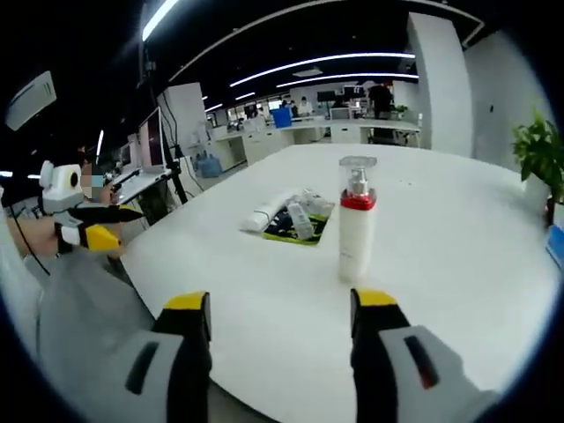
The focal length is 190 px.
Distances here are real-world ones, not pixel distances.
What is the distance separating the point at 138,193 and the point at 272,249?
49.0 centimetres

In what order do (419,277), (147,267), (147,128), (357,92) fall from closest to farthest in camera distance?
1. (419,277)
2. (147,267)
3. (147,128)
4. (357,92)

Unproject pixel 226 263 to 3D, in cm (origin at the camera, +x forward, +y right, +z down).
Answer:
(31.4, -9.7, 9.7)

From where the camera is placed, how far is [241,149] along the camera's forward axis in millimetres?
3901

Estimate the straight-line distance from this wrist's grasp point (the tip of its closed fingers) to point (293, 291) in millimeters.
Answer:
129

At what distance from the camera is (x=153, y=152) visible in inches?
22.81

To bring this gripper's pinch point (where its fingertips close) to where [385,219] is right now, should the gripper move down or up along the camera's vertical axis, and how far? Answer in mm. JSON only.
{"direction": "up", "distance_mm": 36}

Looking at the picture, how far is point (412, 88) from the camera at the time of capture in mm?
3389

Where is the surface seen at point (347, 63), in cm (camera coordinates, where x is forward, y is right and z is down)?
(393.5, 199.6, -436.4)

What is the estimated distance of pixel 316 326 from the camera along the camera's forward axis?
0.188 m

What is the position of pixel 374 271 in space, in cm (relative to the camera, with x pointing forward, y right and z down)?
(23.8, 14.0, 9.1)

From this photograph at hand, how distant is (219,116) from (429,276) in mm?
6216

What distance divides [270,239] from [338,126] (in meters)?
2.214

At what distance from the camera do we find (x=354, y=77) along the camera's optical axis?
430.5cm

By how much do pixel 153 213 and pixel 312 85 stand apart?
18.667 feet

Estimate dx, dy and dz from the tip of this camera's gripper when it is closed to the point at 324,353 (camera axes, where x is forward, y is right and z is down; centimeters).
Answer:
(2.6, 3.7, 10.3)

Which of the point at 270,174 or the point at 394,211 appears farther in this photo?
the point at 270,174

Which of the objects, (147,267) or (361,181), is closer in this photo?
(361,181)

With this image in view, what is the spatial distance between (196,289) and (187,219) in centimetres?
28.7

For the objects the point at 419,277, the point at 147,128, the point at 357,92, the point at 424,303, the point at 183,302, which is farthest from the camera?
the point at 357,92

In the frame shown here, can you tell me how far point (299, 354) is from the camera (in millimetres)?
159

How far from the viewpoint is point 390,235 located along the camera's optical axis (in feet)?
0.967

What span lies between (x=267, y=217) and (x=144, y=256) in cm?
33.3

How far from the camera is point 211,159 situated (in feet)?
11.142

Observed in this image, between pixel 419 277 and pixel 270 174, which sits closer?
pixel 419 277

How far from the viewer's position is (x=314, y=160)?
30.96 inches

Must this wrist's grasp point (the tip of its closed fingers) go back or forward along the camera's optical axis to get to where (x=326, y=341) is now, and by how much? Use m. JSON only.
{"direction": "forward", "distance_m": 0.040}
